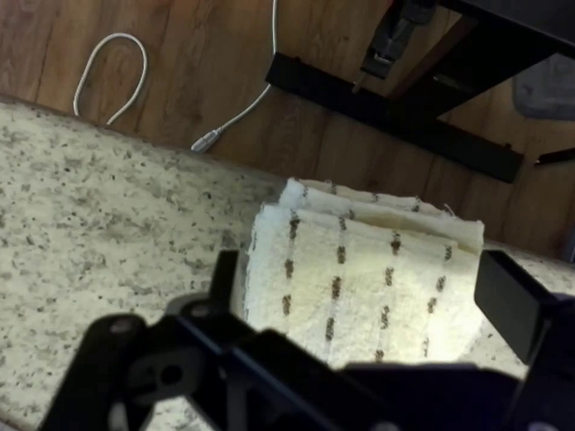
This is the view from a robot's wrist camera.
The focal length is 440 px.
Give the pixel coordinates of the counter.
column 67, row 239

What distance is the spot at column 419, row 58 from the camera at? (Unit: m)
about 1.056 m

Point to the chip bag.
not in this picture

